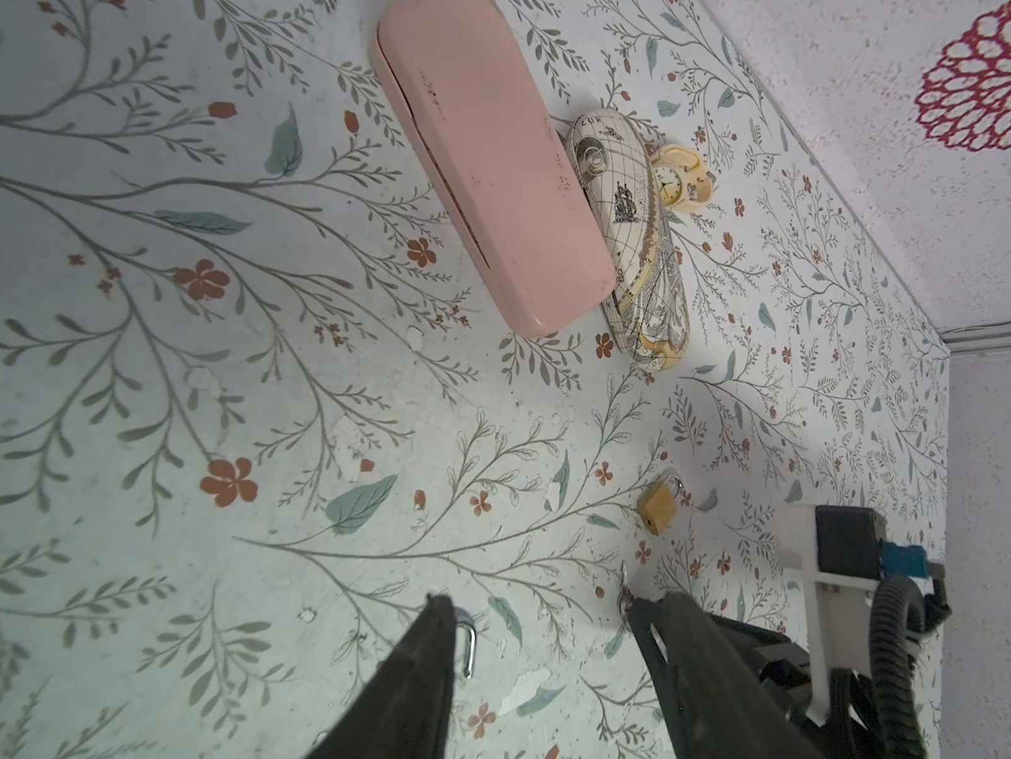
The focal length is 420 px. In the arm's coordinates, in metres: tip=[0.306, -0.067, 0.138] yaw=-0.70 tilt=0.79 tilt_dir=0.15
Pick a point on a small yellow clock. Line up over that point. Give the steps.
Small yellow clock: pixel (677, 178)
Where the gripper would land: (402, 514)
Gap right in the image ~ 0.173 m
Gap up in the image ~ 0.202 m
Image right, in the arm's axes = (cos(yaw), sin(yaw)) = (cos(-0.70), sin(-0.70)) = (0.765, -0.644)
Image up, in the arm's axes = (-sin(yaw), cos(yaw)) = (0.644, 0.765)
Move = gap right * image right + gap up * image up = 0.173 * (0.765, -0.644) + 0.202 * (0.644, 0.765) = (0.262, 0.043) m
Goal = tip + move = (0.306, -0.067) + (0.262, 0.043) = (0.568, -0.024) m
Length of the move = sqrt(0.262**2 + 0.043**2) = 0.266 m
Lined up before moving (within 0.02 m)? 0.266 >= 0.02, so no
